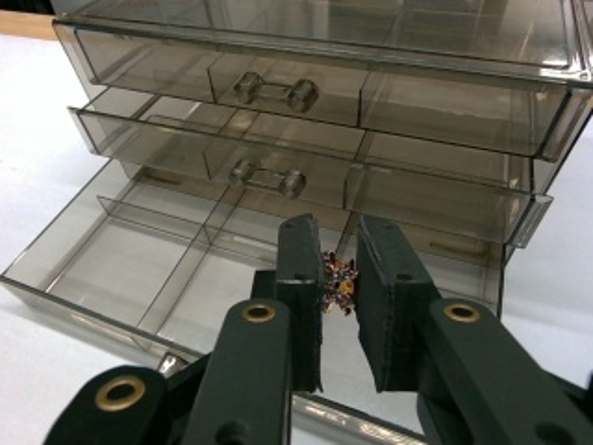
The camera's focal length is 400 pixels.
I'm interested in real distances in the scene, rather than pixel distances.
Q1. Estimate the distance that separates pixel (571,240) and pixel (427,80).
A1. Straight line: 5.3 inches.

Q2. distance camera pixel (434,63)
A2. 5.7 inches.

Q3. Estimate the camera's range to pixel (41,195).
A3. That's 10.4 inches.

